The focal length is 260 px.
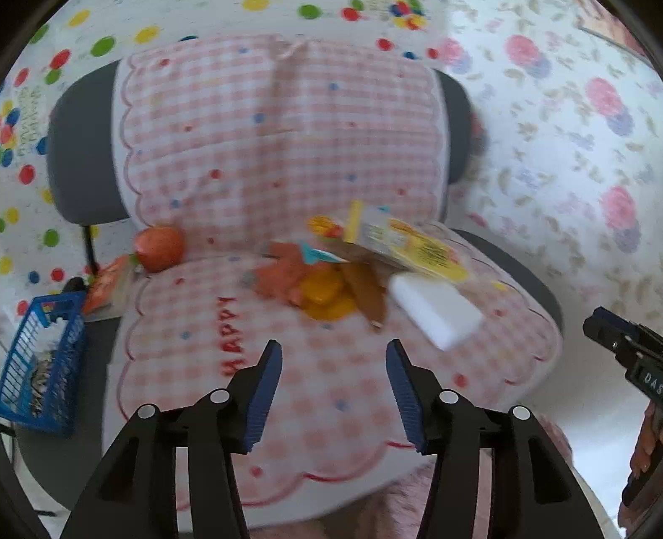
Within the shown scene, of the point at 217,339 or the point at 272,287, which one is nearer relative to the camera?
the point at 217,339

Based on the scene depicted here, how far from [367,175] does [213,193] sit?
25.5 cm

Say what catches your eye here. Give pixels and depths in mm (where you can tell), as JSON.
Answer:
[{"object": "yellow wrapper", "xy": [409, 244], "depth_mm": 303}, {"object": "white foam block", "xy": [435, 311], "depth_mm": 252}, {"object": "orange packet", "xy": [107, 285]}, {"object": "blue plastic basket", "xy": [40, 361]}, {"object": "orange ball", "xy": [160, 248], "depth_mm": 310}, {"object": "brown strip", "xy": [367, 294], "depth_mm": 282}]

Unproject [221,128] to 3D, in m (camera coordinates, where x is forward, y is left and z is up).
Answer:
(0.290, 0.148, 0.192)

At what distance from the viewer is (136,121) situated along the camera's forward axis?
240 mm

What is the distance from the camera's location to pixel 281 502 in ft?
0.40

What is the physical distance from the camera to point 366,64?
338mm

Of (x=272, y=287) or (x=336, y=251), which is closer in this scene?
(x=272, y=287)

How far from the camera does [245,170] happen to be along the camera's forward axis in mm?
333

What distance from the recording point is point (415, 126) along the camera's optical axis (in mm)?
406

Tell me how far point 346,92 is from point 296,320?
350 millimetres

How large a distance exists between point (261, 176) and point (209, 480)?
1.213ft

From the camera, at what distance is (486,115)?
0.54 meters

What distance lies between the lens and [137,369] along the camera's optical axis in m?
0.19

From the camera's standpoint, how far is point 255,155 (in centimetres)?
32.7

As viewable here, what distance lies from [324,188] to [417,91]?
26.7 cm

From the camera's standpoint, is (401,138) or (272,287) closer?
(272,287)

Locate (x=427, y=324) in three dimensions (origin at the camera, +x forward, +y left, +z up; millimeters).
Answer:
(255, -101, -57)
